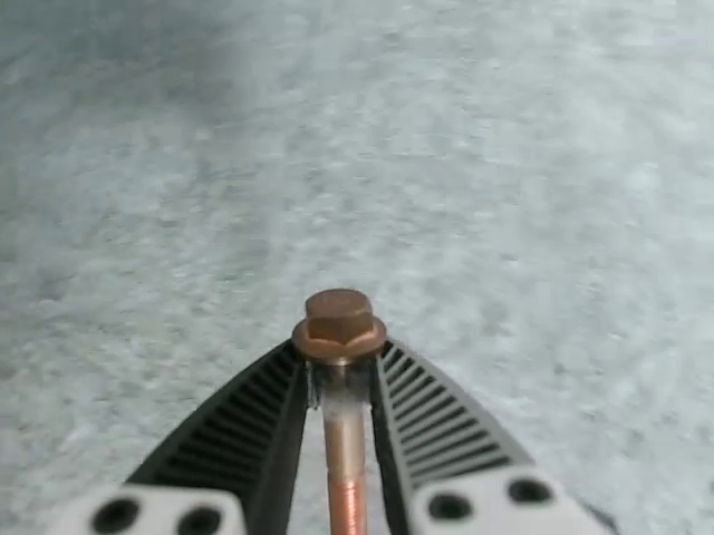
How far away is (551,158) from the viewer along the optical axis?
0.734 ft

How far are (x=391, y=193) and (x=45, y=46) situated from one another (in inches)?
5.83

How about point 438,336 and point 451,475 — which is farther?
point 438,336

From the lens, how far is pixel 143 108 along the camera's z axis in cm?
20.2

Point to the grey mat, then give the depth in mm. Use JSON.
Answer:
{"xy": [501, 166], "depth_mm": 221}

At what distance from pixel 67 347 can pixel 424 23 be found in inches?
7.81

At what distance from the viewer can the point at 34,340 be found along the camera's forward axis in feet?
0.666

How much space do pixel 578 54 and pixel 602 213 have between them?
71mm

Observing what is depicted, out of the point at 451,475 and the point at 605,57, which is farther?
the point at 605,57

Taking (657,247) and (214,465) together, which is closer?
(214,465)

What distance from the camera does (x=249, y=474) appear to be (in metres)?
0.085

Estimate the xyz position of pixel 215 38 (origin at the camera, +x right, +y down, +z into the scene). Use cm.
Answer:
(-5.7, -9.2, 20.3)

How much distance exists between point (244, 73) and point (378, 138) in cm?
6.1

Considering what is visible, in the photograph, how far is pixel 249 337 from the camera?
0.697 ft

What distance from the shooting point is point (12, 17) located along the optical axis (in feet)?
0.639

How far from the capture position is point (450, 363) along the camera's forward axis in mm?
224

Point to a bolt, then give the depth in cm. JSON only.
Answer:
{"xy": [340, 322], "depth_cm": 11.4}

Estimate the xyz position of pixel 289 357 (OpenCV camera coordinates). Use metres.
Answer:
(-0.016, 0.021, 0.119)

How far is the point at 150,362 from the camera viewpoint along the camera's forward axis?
0.208m
